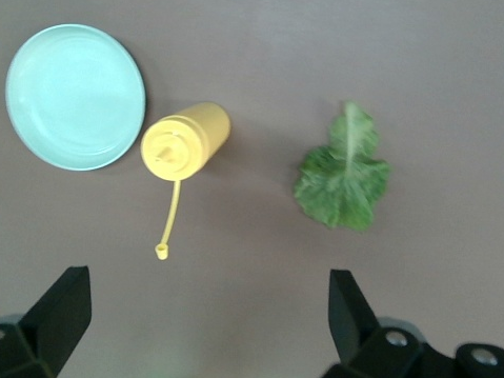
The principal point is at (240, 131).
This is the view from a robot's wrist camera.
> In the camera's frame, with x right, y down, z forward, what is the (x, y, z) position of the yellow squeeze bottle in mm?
-59, 14, 387
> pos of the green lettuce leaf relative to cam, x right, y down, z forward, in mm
130, 66, 526
